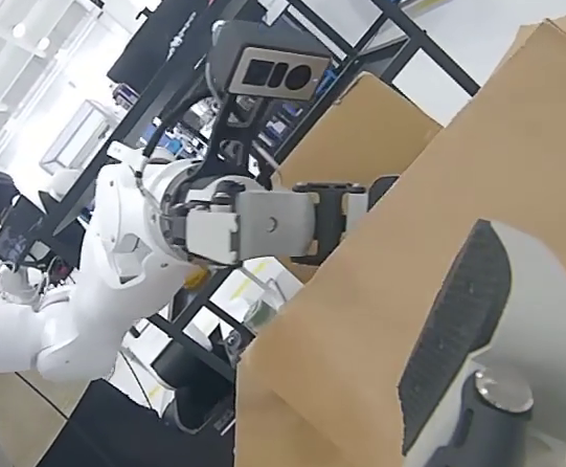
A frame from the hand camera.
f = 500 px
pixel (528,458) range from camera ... 8cm
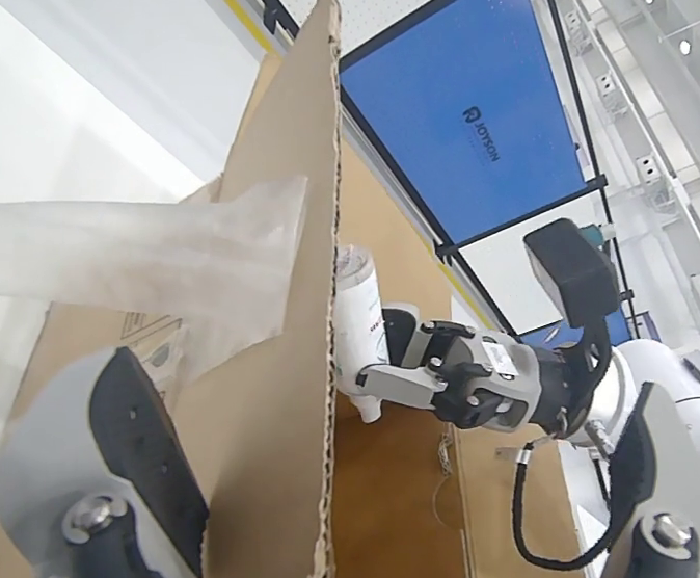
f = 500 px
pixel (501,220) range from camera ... 326cm
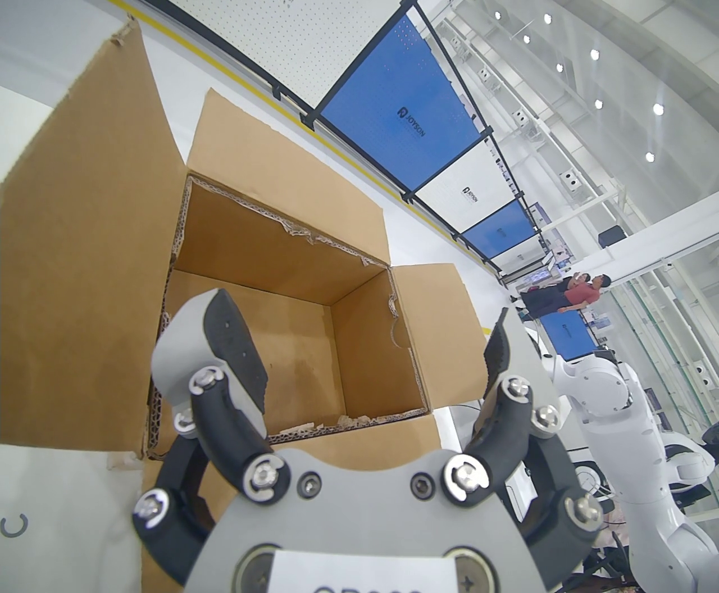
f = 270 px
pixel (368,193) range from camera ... 257cm
